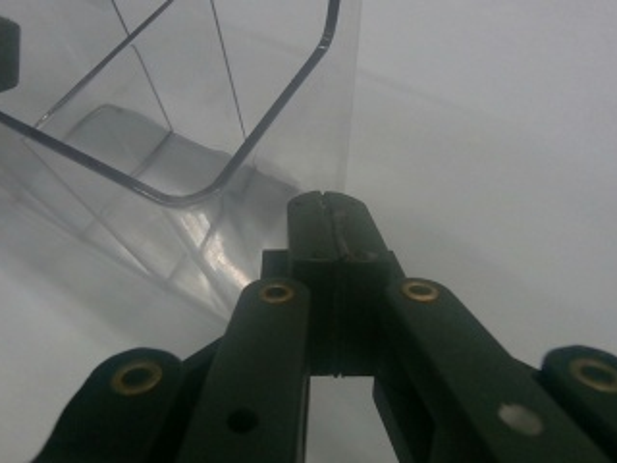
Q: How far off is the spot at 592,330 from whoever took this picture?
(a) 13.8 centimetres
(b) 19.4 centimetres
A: (a) 13.8 centimetres
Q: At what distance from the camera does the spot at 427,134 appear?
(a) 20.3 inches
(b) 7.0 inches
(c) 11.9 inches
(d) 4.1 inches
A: (b) 7.0 inches
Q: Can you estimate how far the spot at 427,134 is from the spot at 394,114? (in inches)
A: 0.7 inches
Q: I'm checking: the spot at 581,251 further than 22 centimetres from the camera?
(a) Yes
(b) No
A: (b) No
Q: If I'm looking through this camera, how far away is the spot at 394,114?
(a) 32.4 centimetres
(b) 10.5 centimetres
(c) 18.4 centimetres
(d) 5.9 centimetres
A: (c) 18.4 centimetres
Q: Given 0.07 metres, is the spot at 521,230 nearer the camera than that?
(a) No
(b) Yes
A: (a) No
